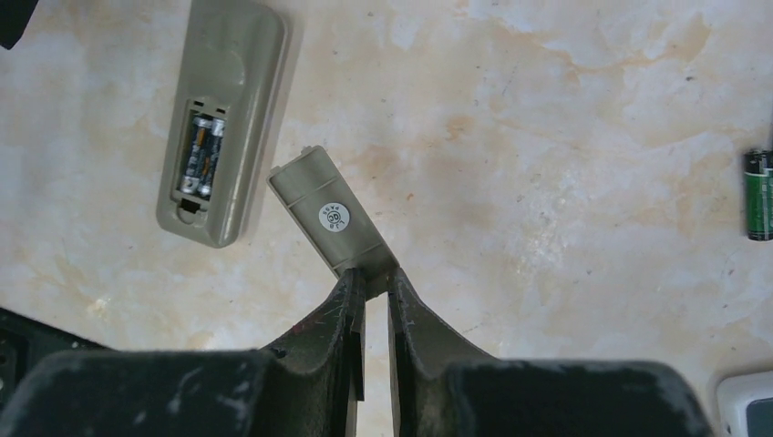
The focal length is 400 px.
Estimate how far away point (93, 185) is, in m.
0.245
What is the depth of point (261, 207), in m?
0.231
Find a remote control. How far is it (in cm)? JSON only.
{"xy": [223, 118], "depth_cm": 20.3}
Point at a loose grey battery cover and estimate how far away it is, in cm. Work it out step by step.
Pixel: (332, 218)
Endpoints: (293, 161), (379, 293)
Size in the image = sqrt((379 - 293)^2 + (293 - 161)^2) = 158 px
Physical size: about 5.9 cm
Distance = focal length * physical size / size in the image = 400 * 5.9 / 158 = 14.9 cm
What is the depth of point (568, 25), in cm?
18.9
